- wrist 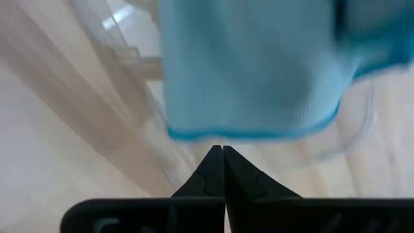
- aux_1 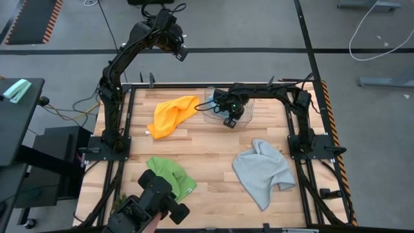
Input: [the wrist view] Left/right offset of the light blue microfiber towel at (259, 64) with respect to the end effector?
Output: Just about 2.0 centimeters right.
